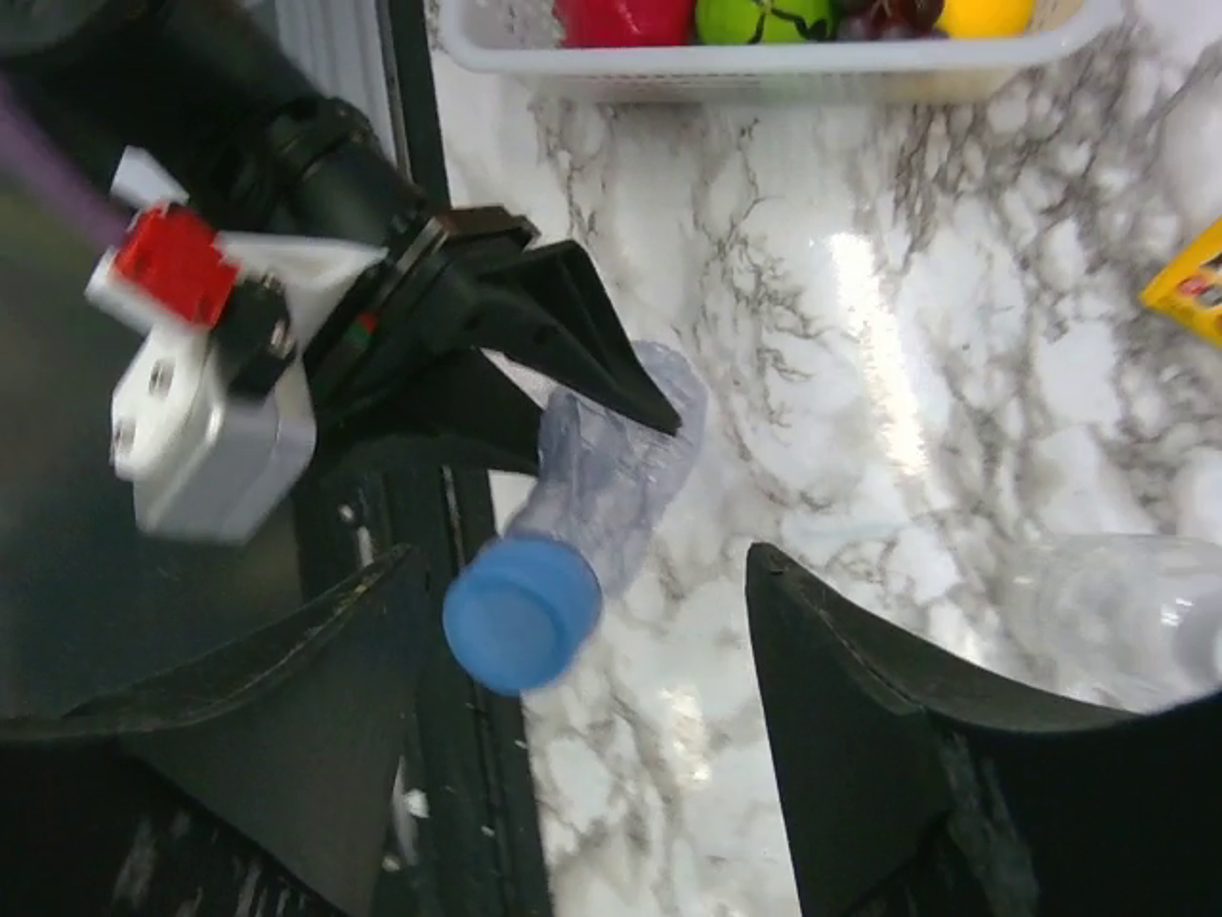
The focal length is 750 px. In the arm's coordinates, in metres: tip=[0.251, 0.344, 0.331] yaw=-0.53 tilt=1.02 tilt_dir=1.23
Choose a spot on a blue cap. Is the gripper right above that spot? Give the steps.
Blue cap: pixel (524, 606)
Where the gripper would land: (761, 556)
Offset right in the image: about -0.018 m
Offset up in the image: about -0.009 m
Image right, in the arm's axes = (cos(yaw), sin(yaw)) = (cos(-0.53), sin(-0.53)) = (0.863, -0.506)
Image up, in the arm's axes = (-sin(yaw), cos(yaw)) = (0.506, 0.863)
Move = offset right * image right + offset up * image up = -0.018 * (0.863, -0.506) + (-0.009) * (0.506, 0.863) = (-0.020, 0.001) m
New position = tip + move = (0.251, 0.344) + (-0.020, 0.001) = (0.231, 0.345) m
Distance to move = sqrt((-0.020)^2 + 0.001^2) = 0.02002 m
Lined up (within 0.02 m)? 0.02002 >= 0.02, so no
